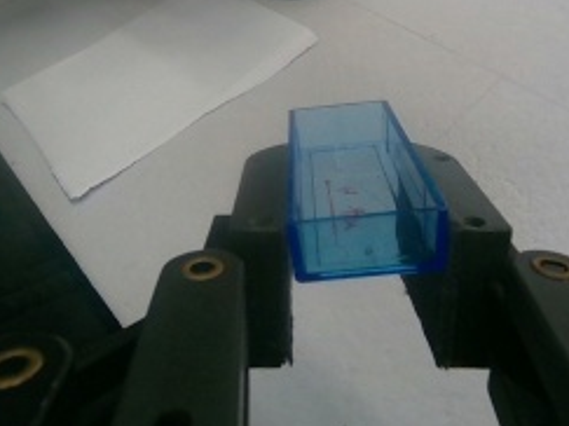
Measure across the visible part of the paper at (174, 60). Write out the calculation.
True size ≈ 14.5 cm
Opposite edges: (41, 145), (259, 7)
Size in pixels = √((259 − 41)² + (145 − 7)²) = 258 px
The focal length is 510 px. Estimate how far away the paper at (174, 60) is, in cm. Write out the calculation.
Distance = focal length × true size ÷ size in pixels = 510 × 14.5 ÷ 258 = 28.7 cm
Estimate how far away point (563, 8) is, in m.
0.265
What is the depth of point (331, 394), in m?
0.172
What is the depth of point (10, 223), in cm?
24.6
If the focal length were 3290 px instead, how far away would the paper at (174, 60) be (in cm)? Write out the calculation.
Distance = focal length × true size ÷ size in pixels = 3290 × 14.5 ÷ 258 = 184.9 cm
